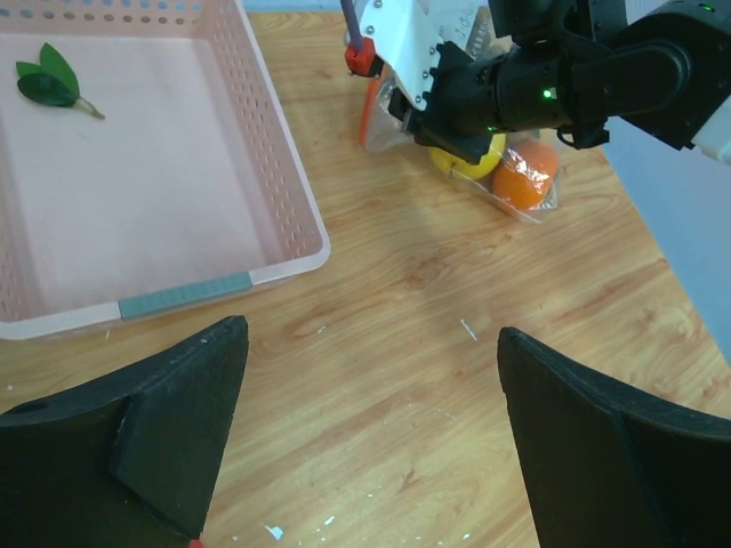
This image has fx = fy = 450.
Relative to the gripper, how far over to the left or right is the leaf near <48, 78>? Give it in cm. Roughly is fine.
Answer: My estimate is 27 centimetres left.
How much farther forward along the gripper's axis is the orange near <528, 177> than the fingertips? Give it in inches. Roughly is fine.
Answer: That'd be 12 inches.
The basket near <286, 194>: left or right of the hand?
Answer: I'd say left.
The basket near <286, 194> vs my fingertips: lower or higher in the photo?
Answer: In the photo, the basket near <286, 194> appears higher than the fingertips.
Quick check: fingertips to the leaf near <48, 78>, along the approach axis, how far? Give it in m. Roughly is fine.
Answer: 0.27 metres ahead.
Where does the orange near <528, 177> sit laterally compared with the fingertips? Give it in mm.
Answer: Roughly 159 millimetres right for the orange near <528, 177>.
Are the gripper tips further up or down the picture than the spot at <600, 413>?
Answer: In the picture, the gripper tips appear further up.
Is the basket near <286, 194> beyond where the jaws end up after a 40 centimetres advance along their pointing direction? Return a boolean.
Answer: False
